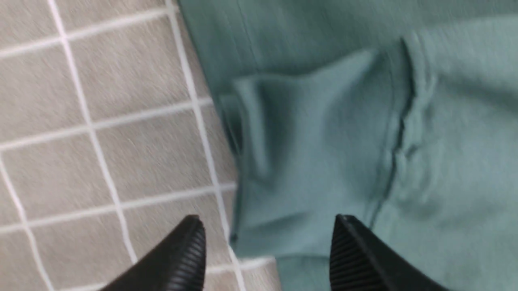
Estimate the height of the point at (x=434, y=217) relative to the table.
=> 0.00 m
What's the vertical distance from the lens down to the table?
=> 0.15 m
